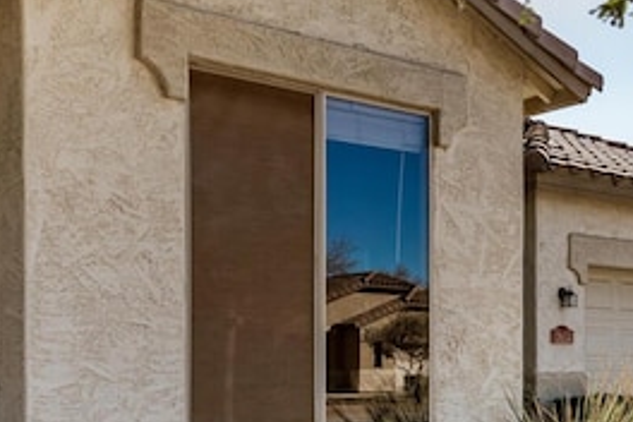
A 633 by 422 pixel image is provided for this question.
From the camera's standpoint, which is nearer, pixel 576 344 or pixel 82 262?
pixel 82 262

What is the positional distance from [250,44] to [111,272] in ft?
6.03

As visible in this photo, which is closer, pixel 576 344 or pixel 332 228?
pixel 332 228

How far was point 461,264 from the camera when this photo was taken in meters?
7.71

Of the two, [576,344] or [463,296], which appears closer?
[463,296]

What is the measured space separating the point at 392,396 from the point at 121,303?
8.07 feet

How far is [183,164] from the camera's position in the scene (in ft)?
20.3

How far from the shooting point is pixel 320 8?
23.1ft

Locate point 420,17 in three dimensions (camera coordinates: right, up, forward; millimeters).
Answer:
(807, 1511, 7695)

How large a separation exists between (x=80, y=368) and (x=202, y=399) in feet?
3.07

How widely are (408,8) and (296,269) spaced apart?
2.30 meters

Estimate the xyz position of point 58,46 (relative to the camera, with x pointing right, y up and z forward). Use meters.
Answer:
(-1.51, 0.96, 5.63)

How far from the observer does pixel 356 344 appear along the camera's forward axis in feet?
23.4

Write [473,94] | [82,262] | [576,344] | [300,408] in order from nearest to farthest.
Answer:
[82,262], [300,408], [473,94], [576,344]

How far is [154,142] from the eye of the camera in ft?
19.8

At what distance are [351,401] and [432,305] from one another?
1013mm

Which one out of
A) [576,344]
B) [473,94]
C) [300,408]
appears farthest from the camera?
[576,344]

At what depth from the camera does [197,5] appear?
6.34 meters

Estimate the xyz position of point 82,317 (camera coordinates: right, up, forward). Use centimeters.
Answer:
(-137, -62, 565)

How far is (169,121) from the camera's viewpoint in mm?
6122

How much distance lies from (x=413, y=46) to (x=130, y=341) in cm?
330

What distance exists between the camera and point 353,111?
726 centimetres

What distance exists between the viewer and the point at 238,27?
6.49 m
